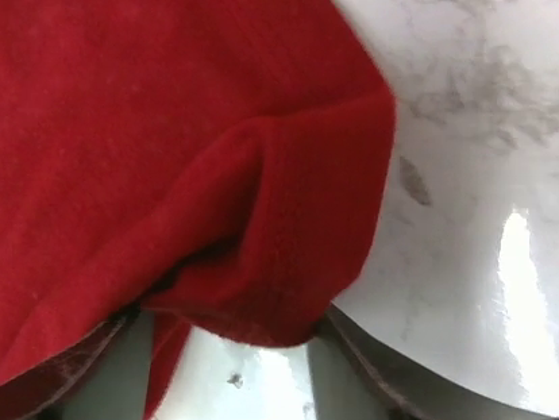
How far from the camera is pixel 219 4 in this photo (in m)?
0.146

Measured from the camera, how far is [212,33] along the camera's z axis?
0.147 metres

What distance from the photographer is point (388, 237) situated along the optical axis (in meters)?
0.144

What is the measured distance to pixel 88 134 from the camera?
16.0cm

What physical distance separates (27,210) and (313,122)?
0.334ft

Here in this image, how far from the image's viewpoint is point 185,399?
0.551ft

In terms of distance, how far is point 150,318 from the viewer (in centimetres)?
13.8

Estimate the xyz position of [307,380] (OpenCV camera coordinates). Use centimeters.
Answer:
(0.8, 5.1, 15.6)

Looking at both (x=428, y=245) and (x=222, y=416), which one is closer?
(x=428, y=245)

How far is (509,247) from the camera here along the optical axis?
5.38 inches

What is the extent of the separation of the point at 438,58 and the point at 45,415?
0.386 feet

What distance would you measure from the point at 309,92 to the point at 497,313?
7.5 centimetres

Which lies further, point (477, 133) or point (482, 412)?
point (477, 133)

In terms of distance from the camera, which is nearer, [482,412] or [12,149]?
[482,412]

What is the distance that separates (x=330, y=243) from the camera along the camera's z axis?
13.6 centimetres

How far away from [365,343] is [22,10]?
0.144 metres

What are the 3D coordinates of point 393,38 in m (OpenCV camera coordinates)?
(0.029, -0.043, 0.138)

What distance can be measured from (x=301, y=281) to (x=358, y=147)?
36 mm

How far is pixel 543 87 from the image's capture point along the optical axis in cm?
13.0

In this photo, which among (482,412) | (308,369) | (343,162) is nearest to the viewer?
(482,412)

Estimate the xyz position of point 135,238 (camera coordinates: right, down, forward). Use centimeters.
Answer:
(-4.2, 0.8, 15.2)

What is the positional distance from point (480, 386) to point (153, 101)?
0.395 ft

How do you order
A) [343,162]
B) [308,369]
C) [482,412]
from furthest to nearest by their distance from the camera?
1. [308,369]
2. [343,162]
3. [482,412]
